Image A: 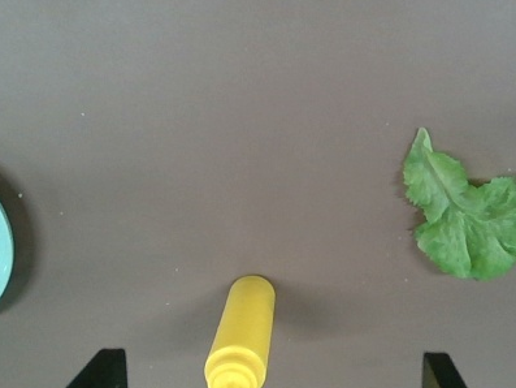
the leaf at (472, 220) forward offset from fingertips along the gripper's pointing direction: 32.5 cm.
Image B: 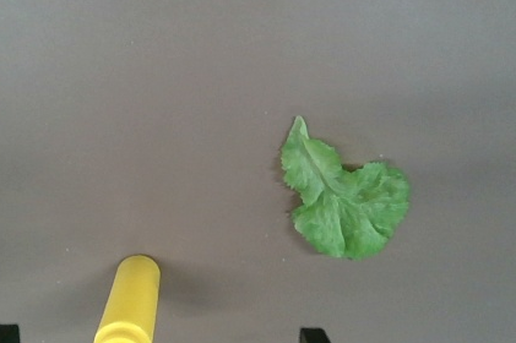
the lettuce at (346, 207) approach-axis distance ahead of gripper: 32.5 cm.
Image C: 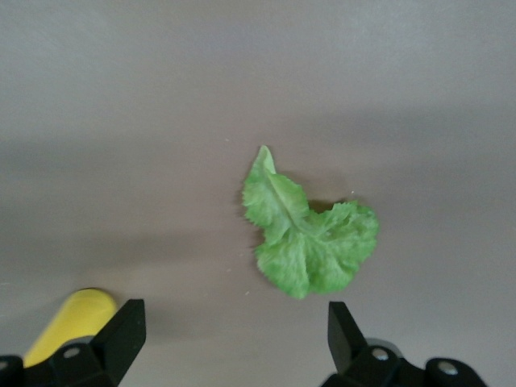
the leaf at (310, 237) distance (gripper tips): 14.9 cm.
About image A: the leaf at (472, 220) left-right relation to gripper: Right.
